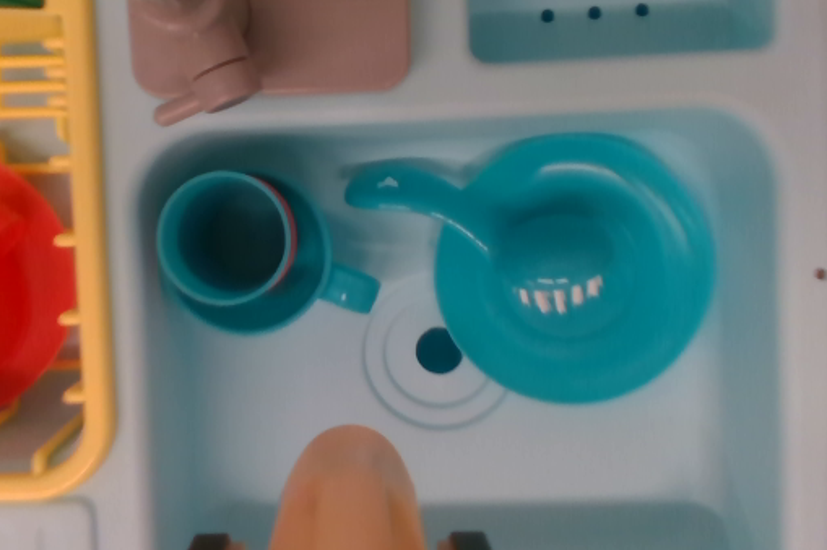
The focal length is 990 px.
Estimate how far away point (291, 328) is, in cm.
37.9
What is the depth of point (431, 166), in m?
0.371
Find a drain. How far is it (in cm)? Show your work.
Location: (421, 375)
Endpoints: (376, 394), (453, 342)
Apparent size = √((453 − 376)² + (394 − 342)²) = 93 px
True size ≈ 3.6 cm
Distance from the camera = focal length × true size ÷ apparent size = 990 × 3.6 ÷ 93 = 38.3 cm
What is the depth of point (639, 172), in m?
0.356
